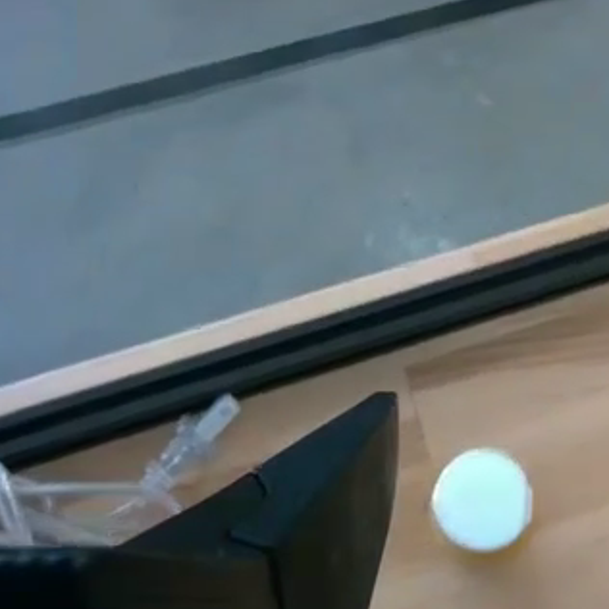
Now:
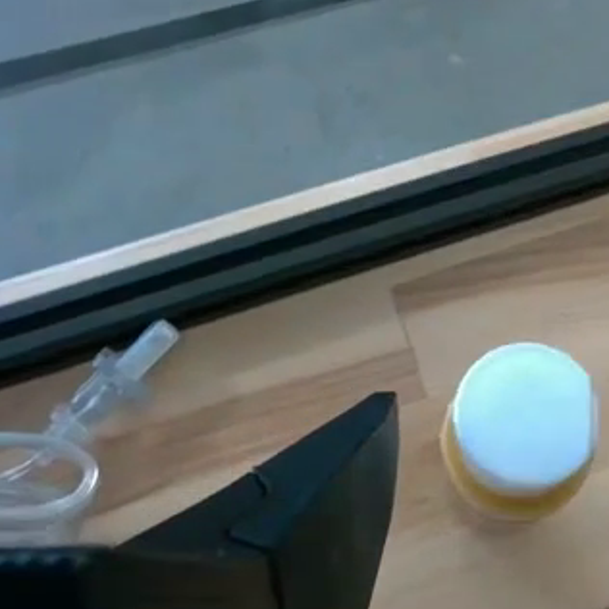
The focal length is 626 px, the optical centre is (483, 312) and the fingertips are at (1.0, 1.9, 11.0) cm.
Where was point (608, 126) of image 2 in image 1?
[582, 240]
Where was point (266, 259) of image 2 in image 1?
[309, 348]
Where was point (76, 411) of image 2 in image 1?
[164, 466]
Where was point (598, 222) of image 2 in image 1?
[574, 315]
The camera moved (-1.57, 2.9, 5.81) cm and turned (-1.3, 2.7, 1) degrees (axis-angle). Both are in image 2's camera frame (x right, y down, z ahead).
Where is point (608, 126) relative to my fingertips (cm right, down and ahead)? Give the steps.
Same point in image 1: (582, 240)
Lens distortion: small
Corrected for the turn = (582, 240) rotated by (1.3, -2.7, -1) degrees = (551, 225)
Shift in y = 225 - 126 = 99 px
Pixels from centre = 225 - 312 = -87 px
Depth = (focal length · move down - pixels from centre · move ahead) / shift = (626 · 2.9 - (-87) · 5.81) / 99 = (1815.4 - (-505.47)) / 99 = 2320.87 / 99 = 23.4 cm
Right of the camera = (x - centre x) · depth / focal length = (608 - 483) · 23.4 / 626 = 4.7 cm
Down from the camera = (y - centre y) · depth / focal length = (126 - 312) · 23.4 / 626 = -7.0 cm
From the fingertips = (right, down, depth) - fingertips = (4.7, -7.0, 23.4) - (1.0, 1.9, 11.0) = (3.7, -8.9, 12.4) cm
Between the fingers? no
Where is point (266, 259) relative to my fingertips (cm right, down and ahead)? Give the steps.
Same point in image 1: (309, 348)
Lens distortion: small
Corrected for the turn = (309, 348) rotated by (1.3, -2.7, -1) degrees = (278, 338)
Shift in y = 338 - 259 = 79 px
Pixels from centre = 338 - 312 = 26 px
Depth = (focal length · move down - pixels from centre · move ahead) / shift = (626 · 2.9 - 26 · 5.81) / 79 = (1815.4 - 151.06) / 79 = 1664.34 / 79 = 21.1 cm
Right of the camera = (x - centre x) · depth / focal length = (266 - 483) · 21.1 / 626 = -7.3 cm
Down from the camera = (y - centre y) · depth / focal length = (259 - 312) · 21.1 / 626 = -1.8 cm
From the fingertips = (right, down, depth) - fingertips = (-7.3, -1.8, 21.1) - (1.0, 1.9, 11.0) = (-8.3, -3.7, 10.1) cm
Between the fingers? no
